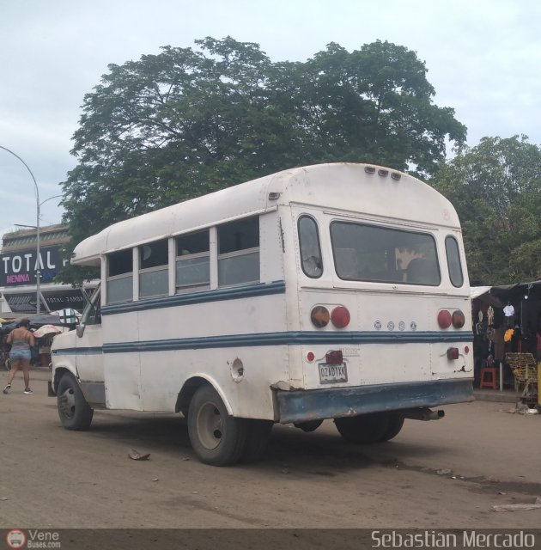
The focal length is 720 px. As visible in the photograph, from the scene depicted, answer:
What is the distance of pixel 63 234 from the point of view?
3906 cm

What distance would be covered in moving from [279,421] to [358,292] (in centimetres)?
153

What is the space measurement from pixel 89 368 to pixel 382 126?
584 inches

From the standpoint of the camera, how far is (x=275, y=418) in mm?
6684

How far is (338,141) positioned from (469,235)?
21.0 ft

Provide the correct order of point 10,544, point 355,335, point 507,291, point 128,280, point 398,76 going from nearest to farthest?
point 10,544 < point 355,335 < point 128,280 < point 507,291 < point 398,76

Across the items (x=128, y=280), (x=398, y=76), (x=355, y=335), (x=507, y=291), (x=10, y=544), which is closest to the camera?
(x=10, y=544)

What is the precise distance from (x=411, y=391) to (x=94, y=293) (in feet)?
15.9

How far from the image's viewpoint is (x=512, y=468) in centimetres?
768

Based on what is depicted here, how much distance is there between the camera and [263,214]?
23.0 ft

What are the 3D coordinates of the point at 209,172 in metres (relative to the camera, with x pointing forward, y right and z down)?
(19.80, -1.67, -2.83)

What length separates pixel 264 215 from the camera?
7008 mm

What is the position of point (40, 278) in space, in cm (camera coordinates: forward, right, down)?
(3888, -1246, 16)

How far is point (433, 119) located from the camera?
22.8 metres

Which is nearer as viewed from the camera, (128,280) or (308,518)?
(308,518)

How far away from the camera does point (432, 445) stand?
358 inches

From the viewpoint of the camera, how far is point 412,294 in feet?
25.4

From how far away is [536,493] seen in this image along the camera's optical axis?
652 centimetres

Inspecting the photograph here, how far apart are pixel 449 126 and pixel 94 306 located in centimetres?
1634

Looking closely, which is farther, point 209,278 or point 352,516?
point 209,278

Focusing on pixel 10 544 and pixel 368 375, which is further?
pixel 368 375

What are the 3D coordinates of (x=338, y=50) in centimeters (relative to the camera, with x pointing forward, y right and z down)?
(2234, 213, -700)

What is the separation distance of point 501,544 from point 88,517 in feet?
10.1
